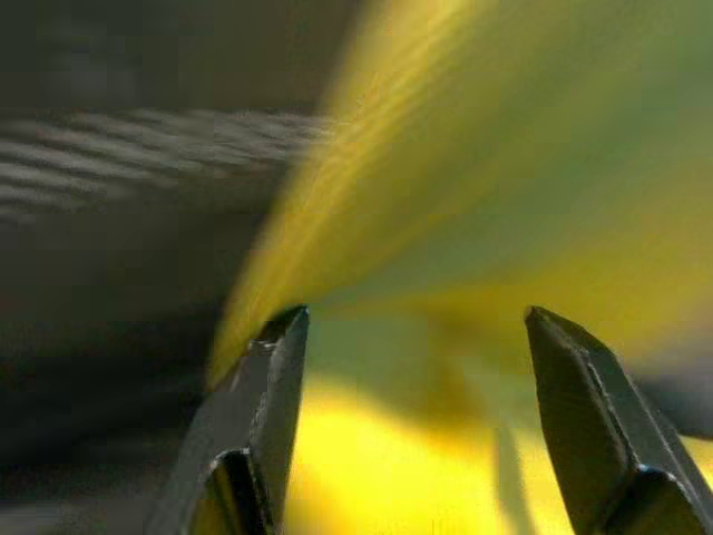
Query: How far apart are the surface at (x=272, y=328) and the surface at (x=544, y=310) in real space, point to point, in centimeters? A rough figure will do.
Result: 6 cm
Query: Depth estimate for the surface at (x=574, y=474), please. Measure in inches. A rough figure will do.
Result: 3 in
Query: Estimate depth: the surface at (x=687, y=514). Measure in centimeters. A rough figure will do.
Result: 6 cm
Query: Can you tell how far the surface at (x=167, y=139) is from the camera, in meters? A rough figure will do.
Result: 0.22 m
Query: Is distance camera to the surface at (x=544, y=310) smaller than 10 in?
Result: Yes
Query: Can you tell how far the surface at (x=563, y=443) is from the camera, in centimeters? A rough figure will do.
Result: 9 cm
